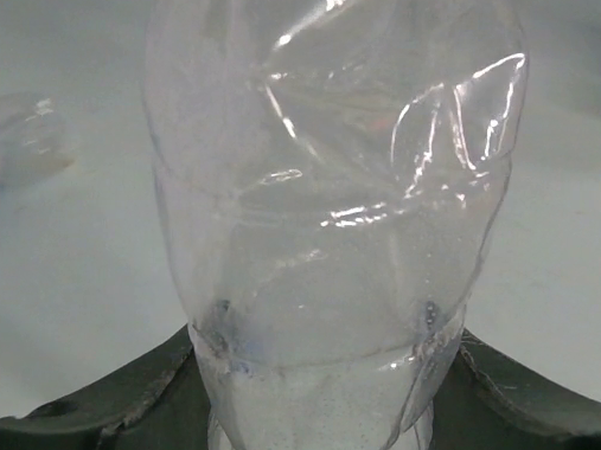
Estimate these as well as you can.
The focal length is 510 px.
the spot at pixel (33, 123) depth	404 millimeters
the spot at pixel (438, 412) camera distance	113 millimeters
the spot at pixel (141, 315) vs the spot at pixel (583, 342) depth delta	52 millimeters
spatial distance the spot at pixel (563, 287) to the spot at pixel (522, 230)	48 millimeters
